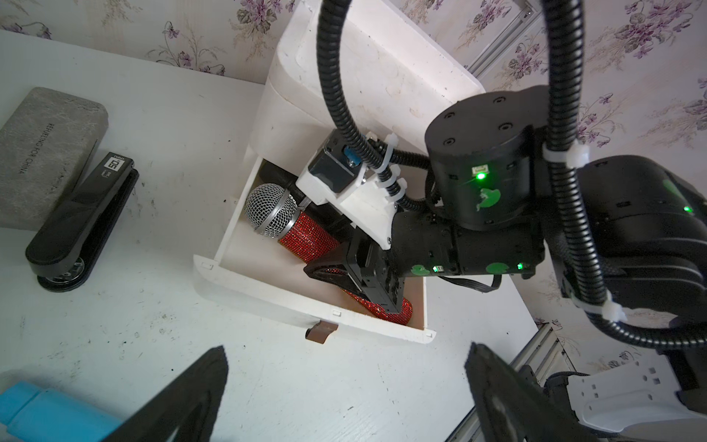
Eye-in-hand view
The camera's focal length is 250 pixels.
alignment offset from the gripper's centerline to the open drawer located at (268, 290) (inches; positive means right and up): [-2.6, -2.1]
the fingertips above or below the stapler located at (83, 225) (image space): below
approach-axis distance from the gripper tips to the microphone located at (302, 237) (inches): 6.2
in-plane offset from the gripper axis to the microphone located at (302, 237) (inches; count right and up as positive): [-1.9, -1.7]
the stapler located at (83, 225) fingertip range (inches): 12.0
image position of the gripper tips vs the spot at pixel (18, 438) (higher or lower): higher
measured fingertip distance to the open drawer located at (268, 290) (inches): 5.0
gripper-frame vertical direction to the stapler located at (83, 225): down
